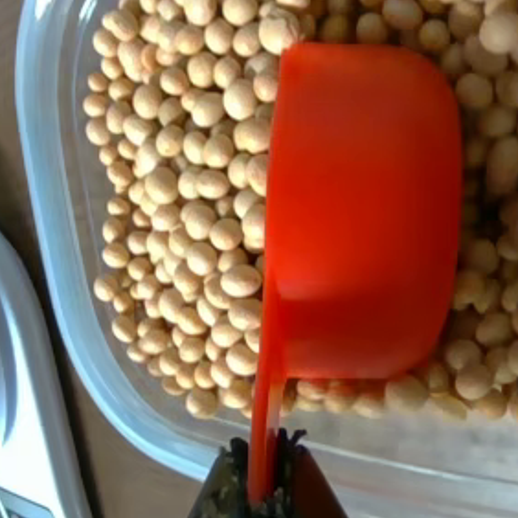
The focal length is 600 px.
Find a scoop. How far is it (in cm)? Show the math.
Position in the image: (364, 160)
Opposite edges: (265, 270), (452, 283)
Apparent span = sqrt((452 - 265)^2 + (283 - 270)^2) = 187 px
Physical span: about 2.9 cm
Distance = focal length * physical span / apparent span = 600 * 2.9 / 187 = 9.3 cm
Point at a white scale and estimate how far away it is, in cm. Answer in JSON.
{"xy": [8, 452], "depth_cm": 31.1}
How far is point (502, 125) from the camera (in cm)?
9.5
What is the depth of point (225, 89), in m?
0.120
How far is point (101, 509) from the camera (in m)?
0.304
